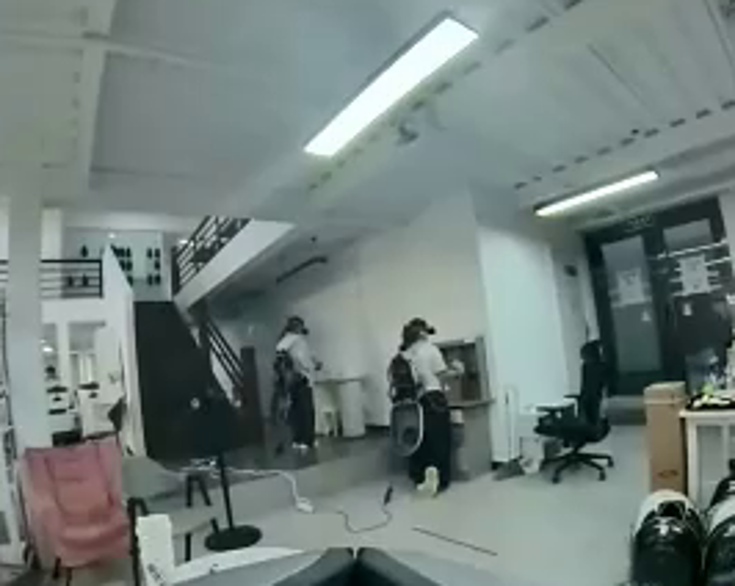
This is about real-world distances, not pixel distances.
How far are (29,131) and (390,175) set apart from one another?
299.9 cm

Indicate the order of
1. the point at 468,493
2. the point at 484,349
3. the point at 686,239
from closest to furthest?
the point at 468,493 < the point at 484,349 < the point at 686,239

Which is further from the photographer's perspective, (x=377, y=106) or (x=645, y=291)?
(x=645, y=291)

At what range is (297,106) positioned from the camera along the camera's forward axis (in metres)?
2.70

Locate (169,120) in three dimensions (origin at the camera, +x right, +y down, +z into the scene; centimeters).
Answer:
(-131.2, -118.9, 258.7)

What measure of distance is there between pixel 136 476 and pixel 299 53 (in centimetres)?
260.6

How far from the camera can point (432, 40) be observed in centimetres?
169.0

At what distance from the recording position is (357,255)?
5200mm

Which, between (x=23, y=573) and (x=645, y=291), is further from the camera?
(x=645, y=291)

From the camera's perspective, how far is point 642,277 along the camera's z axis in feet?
16.63

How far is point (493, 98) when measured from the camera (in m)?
2.85

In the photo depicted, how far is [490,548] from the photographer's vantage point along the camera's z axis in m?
2.28

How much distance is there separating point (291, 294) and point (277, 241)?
138.2cm

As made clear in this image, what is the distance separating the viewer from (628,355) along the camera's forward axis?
516.4 centimetres

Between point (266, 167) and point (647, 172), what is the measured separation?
326.5 centimetres

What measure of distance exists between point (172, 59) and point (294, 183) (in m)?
2.08

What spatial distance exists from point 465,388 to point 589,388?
50.19 inches

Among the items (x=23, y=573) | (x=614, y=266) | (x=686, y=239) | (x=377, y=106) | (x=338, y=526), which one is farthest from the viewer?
(x=614, y=266)

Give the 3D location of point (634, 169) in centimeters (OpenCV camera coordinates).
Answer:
(257.4, -123.7, 366.7)

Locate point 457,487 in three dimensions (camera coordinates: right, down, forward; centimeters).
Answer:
(83.0, 175.8, 349.9)

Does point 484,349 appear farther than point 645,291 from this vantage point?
No

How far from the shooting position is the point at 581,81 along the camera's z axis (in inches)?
105.80

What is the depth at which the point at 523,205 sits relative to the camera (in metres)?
4.68
